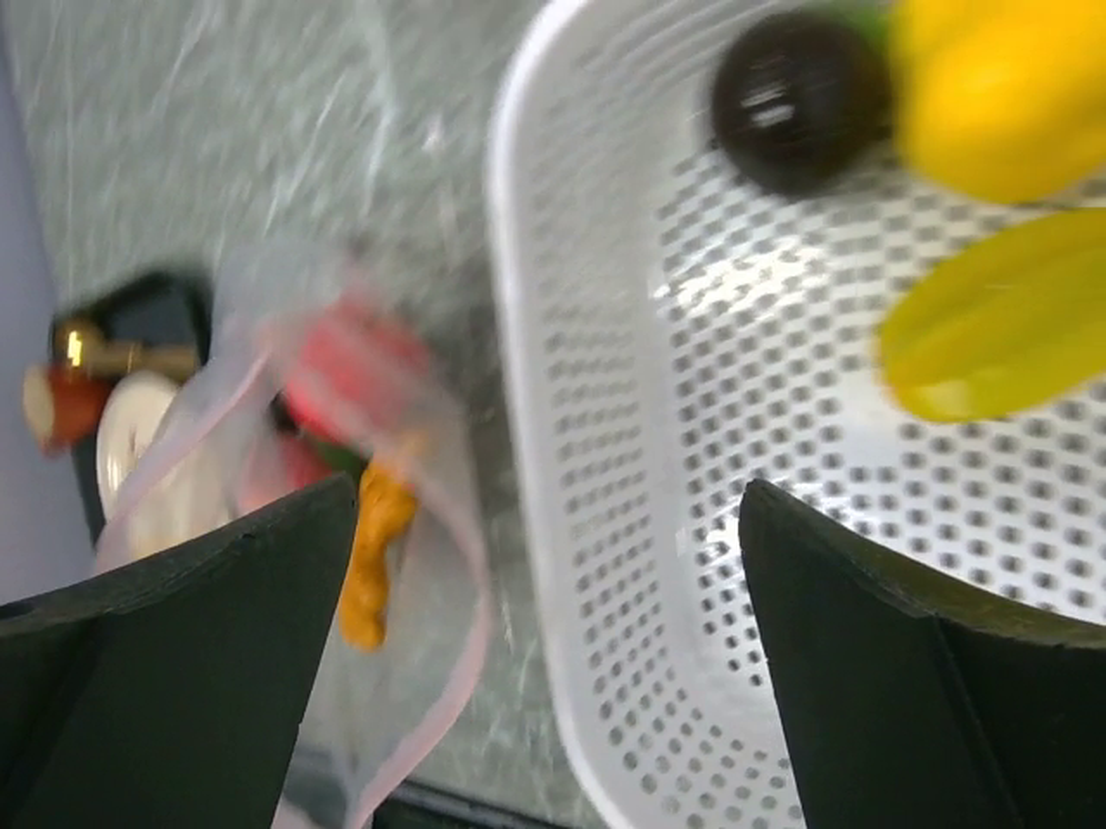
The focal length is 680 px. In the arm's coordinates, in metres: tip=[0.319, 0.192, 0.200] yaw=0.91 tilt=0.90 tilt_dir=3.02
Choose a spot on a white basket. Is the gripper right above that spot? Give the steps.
White basket: at (688, 315)
Where the gripper would land: (783, 403)
Offset right in the picture ≈ -0.045 m
Offset up in the picture ≈ 0.040 m
Picture right, in the arm's axes = (cos(yaw), sin(yaw)) = (cos(0.91), sin(0.91)) = (0.614, 0.790)
Picture up, in the arm's axes = (-sin(yaw), cos(yaw)) = (-0.790, 0.614)
Move = offset right × picture right + offset up × picture up = -0.045 × (0.614, 0.790) + 0.040 × (-0.790, 0.614) = (-0.059, -0.011) m
Target = tip + move = (0.319, 0.192) + (-0.059, -0.011) = (0.260, 0.181) m
Distance to move = √((-0.059)² + (-0.011)²) = 0.060 m
Lined up (within 0.02 m)? 0.060 ≥ 0.02, so no
